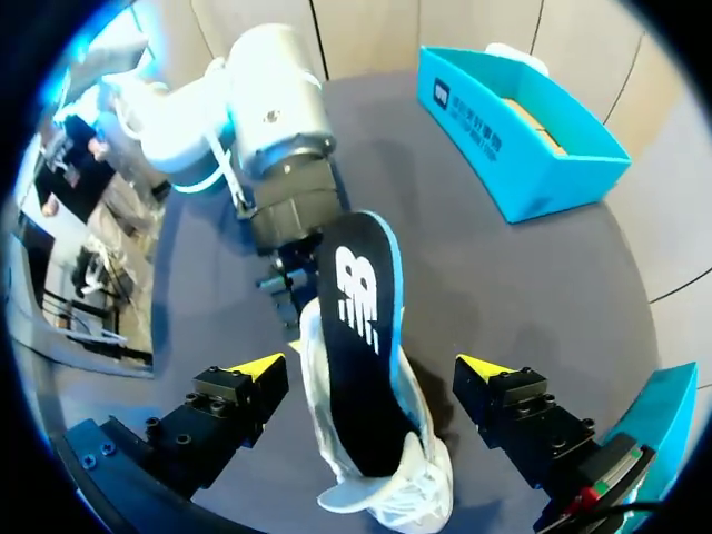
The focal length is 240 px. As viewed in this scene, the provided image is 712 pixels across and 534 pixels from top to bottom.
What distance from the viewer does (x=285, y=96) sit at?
0.151 meters

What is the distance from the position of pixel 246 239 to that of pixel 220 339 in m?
0.155

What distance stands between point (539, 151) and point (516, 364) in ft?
0.828

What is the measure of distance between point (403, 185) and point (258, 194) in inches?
8.90

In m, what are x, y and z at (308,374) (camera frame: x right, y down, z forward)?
(-0.050, 0.080, 0.170)

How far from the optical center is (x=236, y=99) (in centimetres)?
15.1

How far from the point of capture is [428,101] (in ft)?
1.250

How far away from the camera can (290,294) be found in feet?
0.700

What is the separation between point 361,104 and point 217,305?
1.624ft

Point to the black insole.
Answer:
(363, 334)

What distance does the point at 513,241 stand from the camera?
0.288 meters

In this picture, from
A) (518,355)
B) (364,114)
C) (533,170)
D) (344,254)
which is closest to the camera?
(344,254)

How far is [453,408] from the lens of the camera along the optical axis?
224mm

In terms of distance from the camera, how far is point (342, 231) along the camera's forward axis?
5.09 inches

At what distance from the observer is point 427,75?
0.328m

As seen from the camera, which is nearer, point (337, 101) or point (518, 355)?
point (518, 355)

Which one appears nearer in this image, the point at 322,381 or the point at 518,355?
the point at 322,381

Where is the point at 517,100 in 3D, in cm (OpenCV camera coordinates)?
(39.0, -46.1, 40.4)
